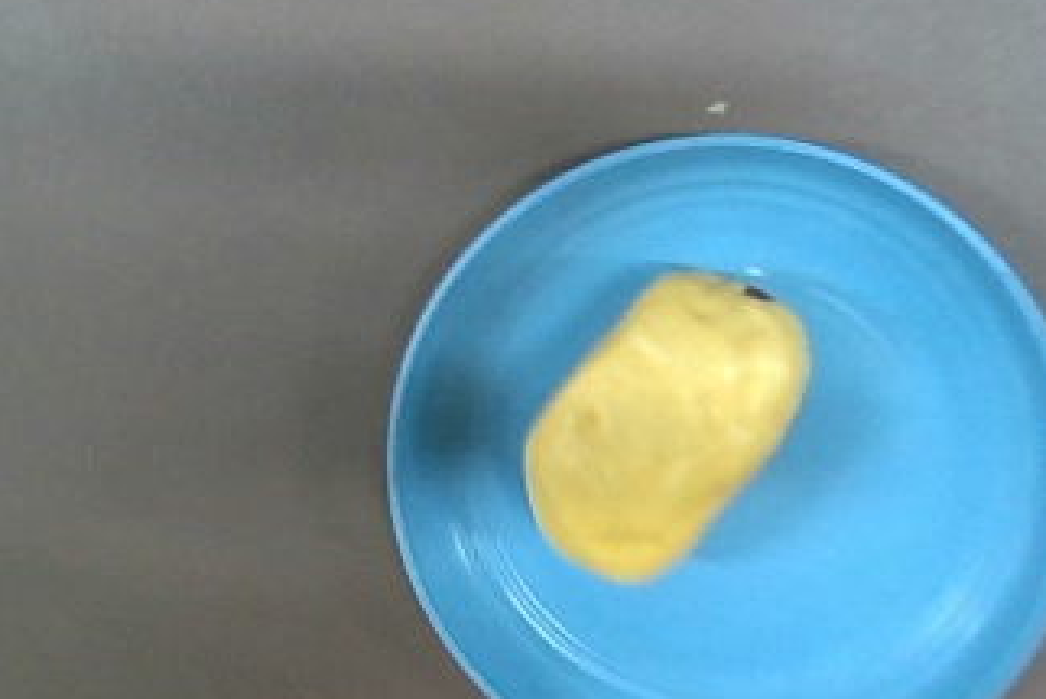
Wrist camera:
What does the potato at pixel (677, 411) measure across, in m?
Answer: I'd say 0.055 m.
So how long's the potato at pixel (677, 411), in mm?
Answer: About 90 mm.
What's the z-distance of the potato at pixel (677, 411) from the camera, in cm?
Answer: The depth is 33.7 cm.
